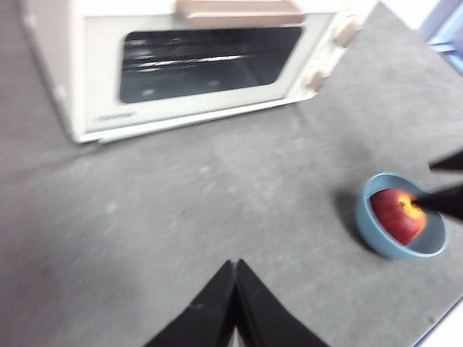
* **fingertip centering move for the cream TOSHIBA oven seen at (134, 67):** left by 10 cm, up by 6 cm
* **the apple seen at (401, 217) fingertip range:** 36 cm
* **gripper tip distance to the blue bowl seen at (431, 242):** 41 cm
* **forward gap from the gripper tips along the approach axis to the cream TOSHIBA oven seen at (134, 67):** 25 cm
